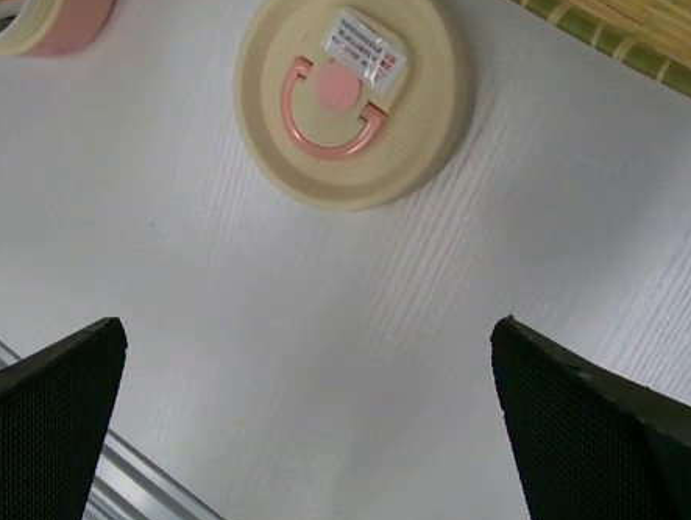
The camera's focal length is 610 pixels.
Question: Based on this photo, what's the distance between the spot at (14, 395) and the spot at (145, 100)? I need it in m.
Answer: 0.292 metres

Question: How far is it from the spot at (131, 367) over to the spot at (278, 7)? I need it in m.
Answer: 0.249 metres

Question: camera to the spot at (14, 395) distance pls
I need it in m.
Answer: 0.094 metres

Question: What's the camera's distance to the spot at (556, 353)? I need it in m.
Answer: 0.119 metres

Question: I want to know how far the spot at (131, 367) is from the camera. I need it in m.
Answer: 0.402 metres

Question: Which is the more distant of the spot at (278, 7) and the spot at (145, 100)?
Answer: The spot at (145, 100)

